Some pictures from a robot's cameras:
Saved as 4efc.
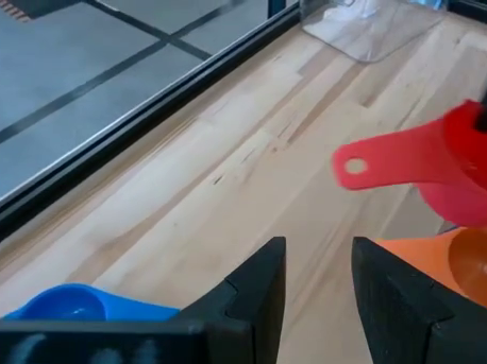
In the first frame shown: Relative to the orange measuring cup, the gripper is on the left.
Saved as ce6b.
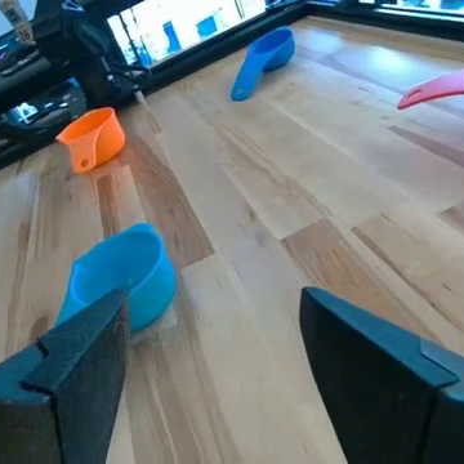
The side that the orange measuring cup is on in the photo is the left.
